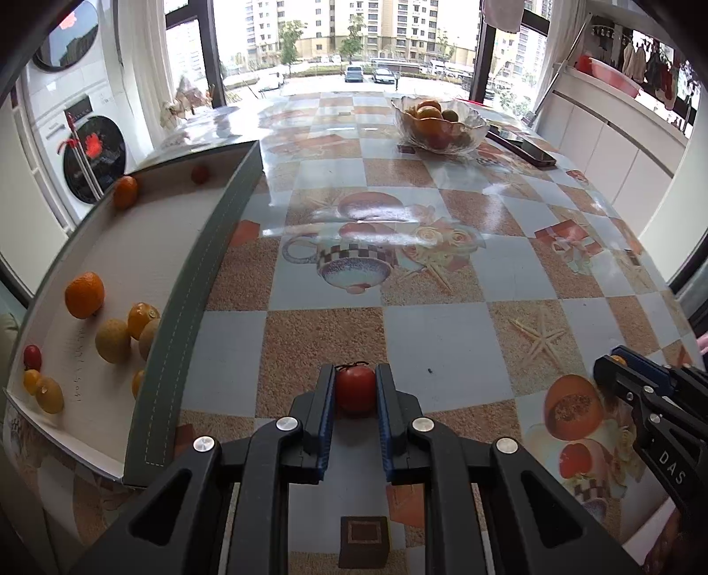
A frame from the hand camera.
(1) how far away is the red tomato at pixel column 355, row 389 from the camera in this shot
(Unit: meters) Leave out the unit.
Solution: 0.111
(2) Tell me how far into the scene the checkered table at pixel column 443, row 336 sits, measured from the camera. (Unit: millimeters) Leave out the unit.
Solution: 142
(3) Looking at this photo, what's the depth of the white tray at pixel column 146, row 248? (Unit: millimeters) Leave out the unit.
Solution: 183
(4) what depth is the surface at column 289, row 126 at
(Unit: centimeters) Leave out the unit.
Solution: 33.8
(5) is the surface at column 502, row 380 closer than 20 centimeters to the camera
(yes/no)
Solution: Yes
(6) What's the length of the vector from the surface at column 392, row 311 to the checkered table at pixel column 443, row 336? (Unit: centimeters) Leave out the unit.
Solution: 3.2
